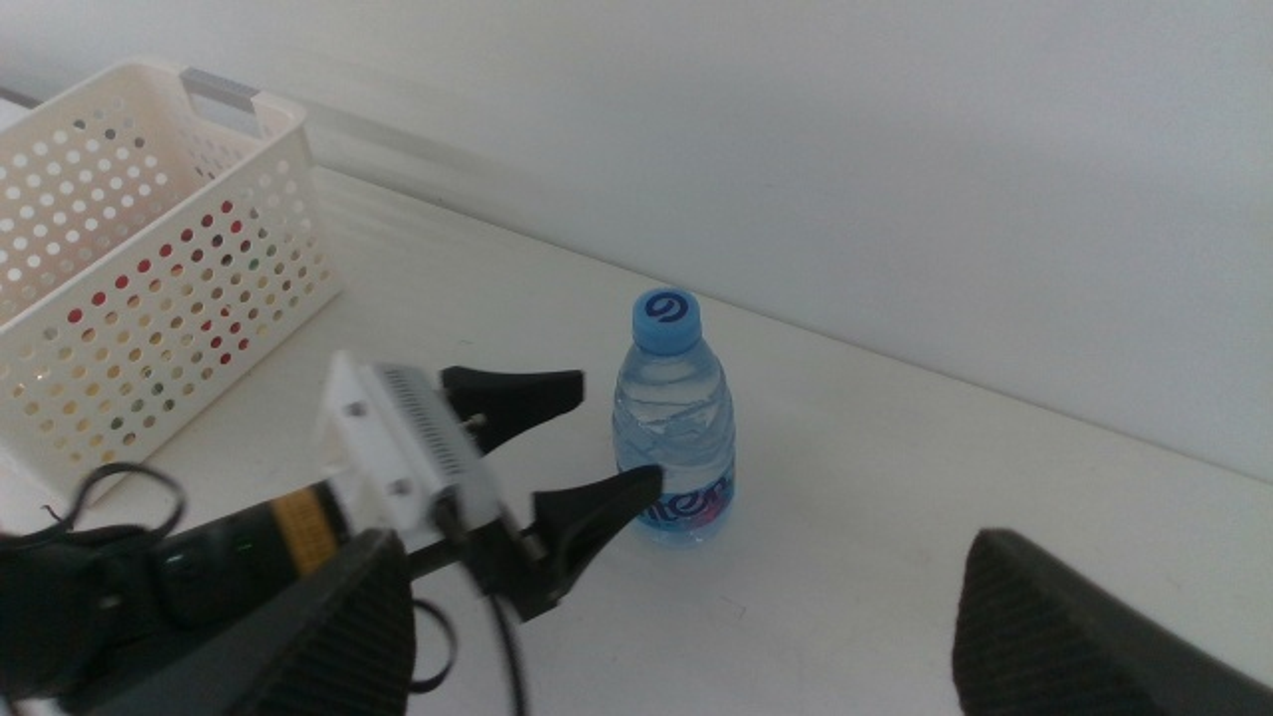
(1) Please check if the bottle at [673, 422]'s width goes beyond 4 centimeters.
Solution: Yes
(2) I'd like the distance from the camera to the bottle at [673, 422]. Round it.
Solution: About 43 centimeters
